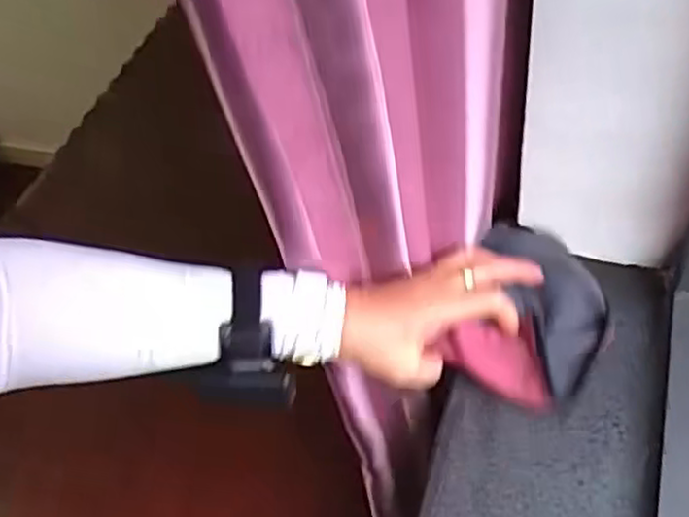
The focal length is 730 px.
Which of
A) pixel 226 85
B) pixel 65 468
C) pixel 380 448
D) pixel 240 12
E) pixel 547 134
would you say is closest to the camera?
pixel 240 12

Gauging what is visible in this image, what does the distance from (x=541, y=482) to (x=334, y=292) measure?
0.188m

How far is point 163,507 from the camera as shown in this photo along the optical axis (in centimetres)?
69.5

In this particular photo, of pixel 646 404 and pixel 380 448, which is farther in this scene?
pixel 380 448

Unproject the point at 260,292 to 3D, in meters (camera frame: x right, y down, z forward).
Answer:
(-0.058, 0.024, 0.509)

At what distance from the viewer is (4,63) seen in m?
1.932

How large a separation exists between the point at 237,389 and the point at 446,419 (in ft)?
0.493

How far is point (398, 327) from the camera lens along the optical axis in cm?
49.9

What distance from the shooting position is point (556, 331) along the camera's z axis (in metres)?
0.532

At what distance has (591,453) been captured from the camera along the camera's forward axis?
0.487m

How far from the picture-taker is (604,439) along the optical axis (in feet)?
1.611

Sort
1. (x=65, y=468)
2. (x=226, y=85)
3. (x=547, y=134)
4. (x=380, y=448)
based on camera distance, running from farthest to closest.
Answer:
(x=65, y=468) → (x=380, y=448) → (x=547, y=134) → (x=226, y=85)

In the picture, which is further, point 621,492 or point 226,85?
point 621,492

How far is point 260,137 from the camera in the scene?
1.275 feet

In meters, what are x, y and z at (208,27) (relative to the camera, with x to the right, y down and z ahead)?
(-0.061, -0.103, 0.329)

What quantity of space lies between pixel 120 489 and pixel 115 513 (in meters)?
0.022

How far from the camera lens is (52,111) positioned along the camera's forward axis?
79.59 inches

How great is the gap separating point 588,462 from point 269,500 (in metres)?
0.329

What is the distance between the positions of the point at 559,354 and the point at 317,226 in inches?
7.98

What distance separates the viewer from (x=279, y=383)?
51.4 centimetres

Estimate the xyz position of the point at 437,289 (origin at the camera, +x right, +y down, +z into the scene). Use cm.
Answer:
(6.7, 2.2, 52.4)

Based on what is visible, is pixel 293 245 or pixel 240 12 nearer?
pixel 240 12

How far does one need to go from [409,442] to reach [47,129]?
5.788 ft
